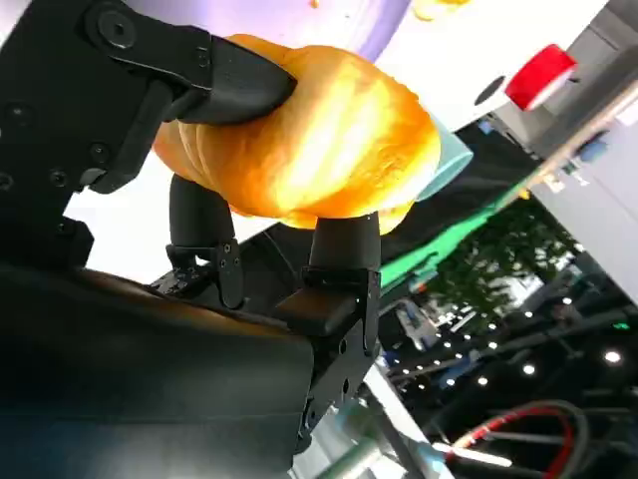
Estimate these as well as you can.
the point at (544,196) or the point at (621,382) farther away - the point at (621,382)
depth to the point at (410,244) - 0.86 meters
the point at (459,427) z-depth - 4.68 meters
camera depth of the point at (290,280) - 0.86 meters
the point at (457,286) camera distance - 4.00 meters
